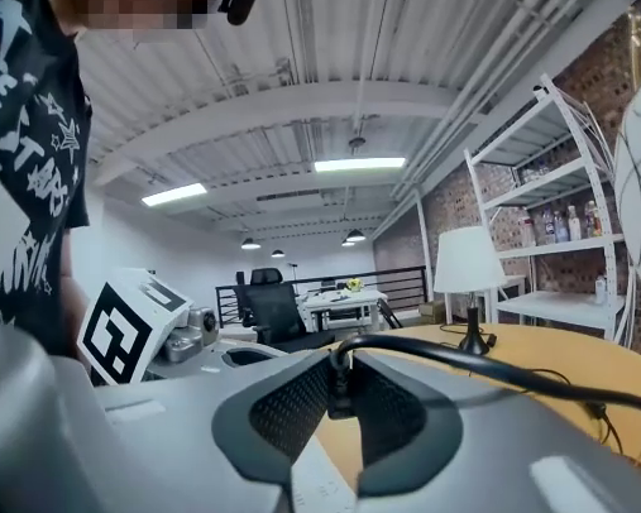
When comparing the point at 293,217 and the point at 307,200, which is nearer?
the point at 307,200

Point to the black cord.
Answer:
[513,375]

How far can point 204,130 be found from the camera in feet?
5.063

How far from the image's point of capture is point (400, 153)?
264.3 centimetres

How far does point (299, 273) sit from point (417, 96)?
13.939 feet

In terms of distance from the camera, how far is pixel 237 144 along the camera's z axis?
7.419 ft

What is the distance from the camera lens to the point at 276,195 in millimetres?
3507

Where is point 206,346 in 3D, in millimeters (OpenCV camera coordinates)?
(-100, 77, 145)

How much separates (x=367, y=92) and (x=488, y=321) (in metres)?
2.334

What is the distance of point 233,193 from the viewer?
3.267 meters

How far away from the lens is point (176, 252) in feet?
11.873

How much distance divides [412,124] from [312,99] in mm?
1404

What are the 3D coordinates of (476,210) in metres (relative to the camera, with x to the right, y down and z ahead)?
(1.864, -0.573, 1.804)

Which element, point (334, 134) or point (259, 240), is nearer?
point (334, 134)

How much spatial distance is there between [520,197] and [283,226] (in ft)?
15.178

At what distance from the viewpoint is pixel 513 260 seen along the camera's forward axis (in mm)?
1307

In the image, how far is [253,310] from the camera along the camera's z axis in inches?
64.52

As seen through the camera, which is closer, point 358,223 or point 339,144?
point 339,144
